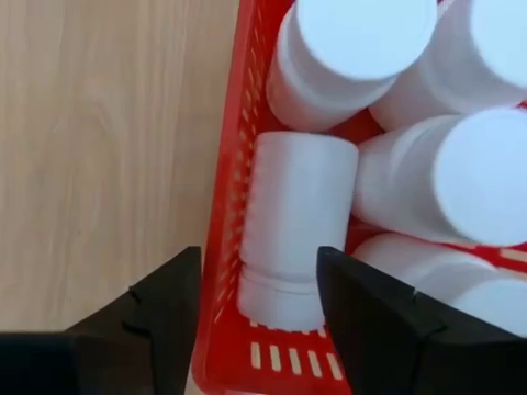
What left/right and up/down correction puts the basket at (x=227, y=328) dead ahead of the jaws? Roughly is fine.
1 centimetre to the left, 3 centimetres down
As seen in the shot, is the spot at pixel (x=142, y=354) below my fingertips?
yes
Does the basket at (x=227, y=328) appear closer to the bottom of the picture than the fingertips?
yes
